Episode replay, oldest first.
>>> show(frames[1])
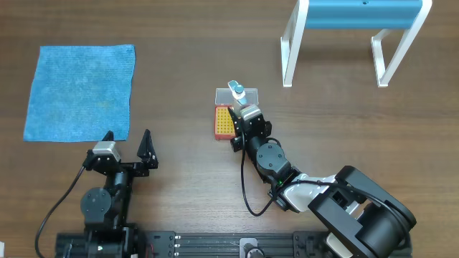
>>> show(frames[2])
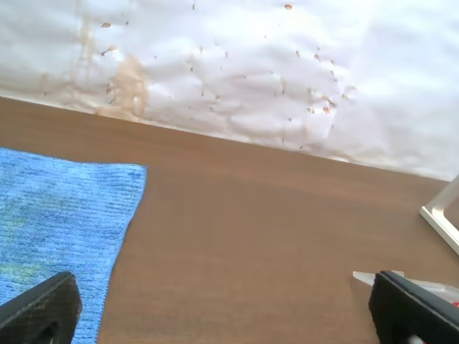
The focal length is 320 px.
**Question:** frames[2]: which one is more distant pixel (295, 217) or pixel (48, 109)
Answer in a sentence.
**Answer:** Seen from the camera, of pixel (295, 217) and pixel (48, 109) the further one is pixel (48, 109).

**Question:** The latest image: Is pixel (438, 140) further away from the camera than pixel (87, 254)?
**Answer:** yes

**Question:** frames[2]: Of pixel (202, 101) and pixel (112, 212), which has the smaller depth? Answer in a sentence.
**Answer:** Comparing pixel (202, 101) and pixel (112, 212), the smaller distance from the camera belongs to pixel (112, 212).

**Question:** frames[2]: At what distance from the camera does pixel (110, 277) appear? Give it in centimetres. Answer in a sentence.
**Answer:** Pixel (110, 277) has a depth from the camera of 29.0 centimetres.

